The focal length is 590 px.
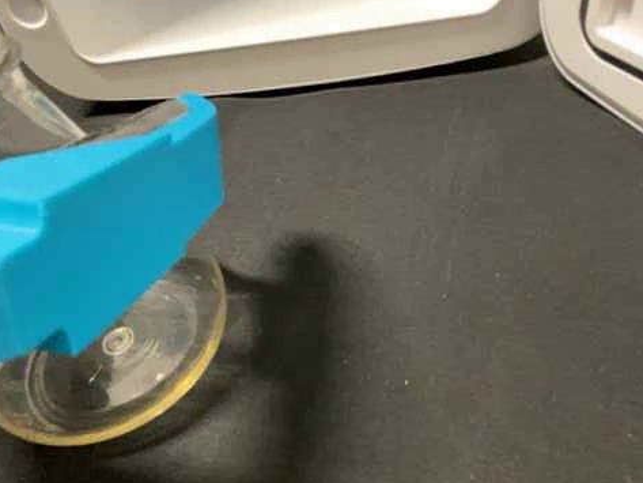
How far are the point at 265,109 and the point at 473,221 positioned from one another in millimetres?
128

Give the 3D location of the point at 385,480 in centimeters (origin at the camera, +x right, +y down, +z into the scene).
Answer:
(1.7, 6.4, 16.1)

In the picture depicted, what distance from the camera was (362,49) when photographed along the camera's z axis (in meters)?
0.288

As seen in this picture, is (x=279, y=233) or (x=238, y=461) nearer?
(x=238, y=461)

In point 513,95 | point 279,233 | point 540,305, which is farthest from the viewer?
point 513,95

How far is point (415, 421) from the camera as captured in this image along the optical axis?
171 millimetres

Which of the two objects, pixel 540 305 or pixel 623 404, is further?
pixel 540 305

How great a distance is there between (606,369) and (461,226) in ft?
0.230

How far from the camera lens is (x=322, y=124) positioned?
279mm

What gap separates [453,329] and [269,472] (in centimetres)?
7.1

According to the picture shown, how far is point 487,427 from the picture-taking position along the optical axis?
16.6 cm

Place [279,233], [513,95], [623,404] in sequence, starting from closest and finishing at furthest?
[623,404], [279,233], [513,95]

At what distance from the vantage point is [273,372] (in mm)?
189

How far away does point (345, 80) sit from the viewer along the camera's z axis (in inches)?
11.94

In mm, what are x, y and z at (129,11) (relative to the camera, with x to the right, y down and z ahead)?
(-108, -130, 332)

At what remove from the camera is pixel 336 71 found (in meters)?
0.296

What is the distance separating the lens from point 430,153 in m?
0.252

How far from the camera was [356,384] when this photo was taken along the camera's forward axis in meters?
0.182

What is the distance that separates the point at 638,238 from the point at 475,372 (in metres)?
0.077

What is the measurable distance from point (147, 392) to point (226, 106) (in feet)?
0.568

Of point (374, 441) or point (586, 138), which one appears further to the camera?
point (586, 138)

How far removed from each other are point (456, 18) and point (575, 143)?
0.083m

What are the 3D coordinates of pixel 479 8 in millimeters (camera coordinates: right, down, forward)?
(73, -108, 275)
